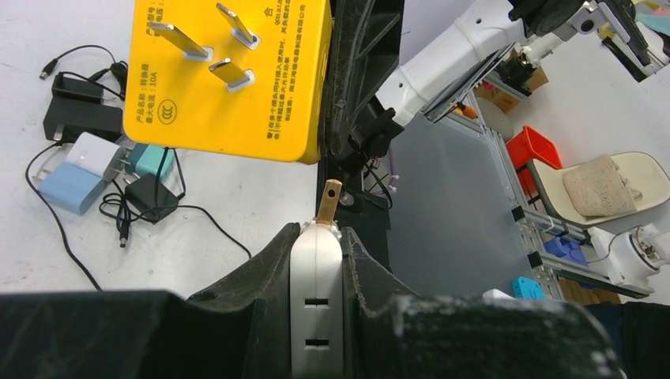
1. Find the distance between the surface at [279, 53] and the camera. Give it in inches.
4.1 in
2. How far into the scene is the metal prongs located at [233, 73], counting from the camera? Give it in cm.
10.2 cm
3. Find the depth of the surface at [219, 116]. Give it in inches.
4.2 in
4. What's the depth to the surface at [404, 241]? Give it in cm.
58.3 cm
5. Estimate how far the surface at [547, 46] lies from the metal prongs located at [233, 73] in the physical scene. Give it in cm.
146.9 cm
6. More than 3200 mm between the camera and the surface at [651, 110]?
no
